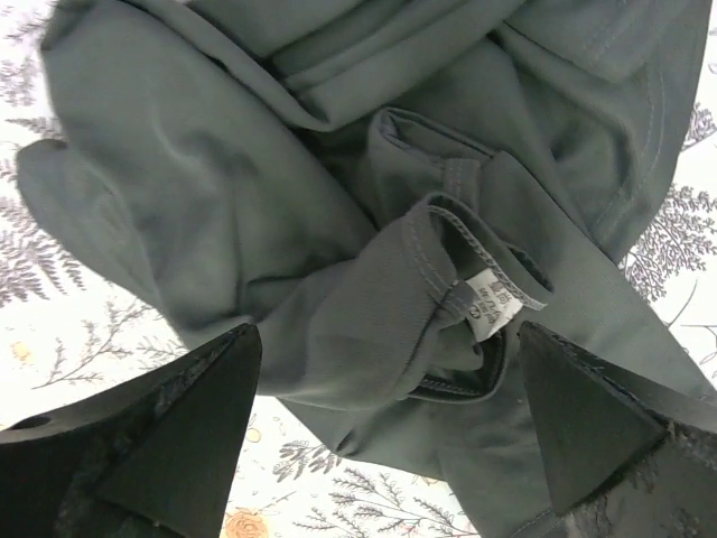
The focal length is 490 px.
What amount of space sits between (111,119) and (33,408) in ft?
0.640

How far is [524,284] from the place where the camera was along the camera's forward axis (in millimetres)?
174

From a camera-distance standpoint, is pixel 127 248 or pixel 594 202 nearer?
pixel 594 202

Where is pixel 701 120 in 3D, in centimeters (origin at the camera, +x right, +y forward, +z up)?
(14.3, 19.2, 6.2)

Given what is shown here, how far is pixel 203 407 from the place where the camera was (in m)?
0.108

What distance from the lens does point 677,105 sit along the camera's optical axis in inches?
7.42

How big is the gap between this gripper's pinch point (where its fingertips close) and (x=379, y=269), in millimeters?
27

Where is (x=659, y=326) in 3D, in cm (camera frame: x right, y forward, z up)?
(13.5, 20.7, -2.6)

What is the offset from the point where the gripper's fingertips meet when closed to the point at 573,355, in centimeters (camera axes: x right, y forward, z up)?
(4.0, -4.0, 0.0)

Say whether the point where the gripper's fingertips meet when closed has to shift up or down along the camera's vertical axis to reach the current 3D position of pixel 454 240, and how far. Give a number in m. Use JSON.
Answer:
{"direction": "up", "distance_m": 0.030}

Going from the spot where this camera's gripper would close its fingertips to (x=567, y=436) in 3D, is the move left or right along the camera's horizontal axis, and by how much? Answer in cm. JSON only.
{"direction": "right", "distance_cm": 3.8}

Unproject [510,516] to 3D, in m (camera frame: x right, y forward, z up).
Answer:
(0.075, 0.232, -0.122)

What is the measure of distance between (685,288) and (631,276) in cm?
2.4

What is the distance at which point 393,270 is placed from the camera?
0.164m

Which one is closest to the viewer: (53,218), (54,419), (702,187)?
(54,419)

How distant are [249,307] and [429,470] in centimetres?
12.5

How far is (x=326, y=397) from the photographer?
0.189m

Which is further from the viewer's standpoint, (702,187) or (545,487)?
(545,487)

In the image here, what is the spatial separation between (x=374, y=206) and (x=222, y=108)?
7.4 centimetres

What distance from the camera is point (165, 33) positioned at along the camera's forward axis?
0.655 feet

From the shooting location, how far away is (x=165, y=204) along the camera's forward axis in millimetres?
221

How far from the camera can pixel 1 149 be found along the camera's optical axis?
0.272 metres

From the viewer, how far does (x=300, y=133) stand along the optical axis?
0.695 ft

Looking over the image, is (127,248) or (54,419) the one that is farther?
(127,248)

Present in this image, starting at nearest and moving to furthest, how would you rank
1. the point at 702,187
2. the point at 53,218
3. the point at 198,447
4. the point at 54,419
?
the point at 54,419 < the point at 198,447 < the point at 702,187 < the point at 53,218

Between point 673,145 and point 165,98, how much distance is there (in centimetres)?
21.2

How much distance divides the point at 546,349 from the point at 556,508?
0.039 metres
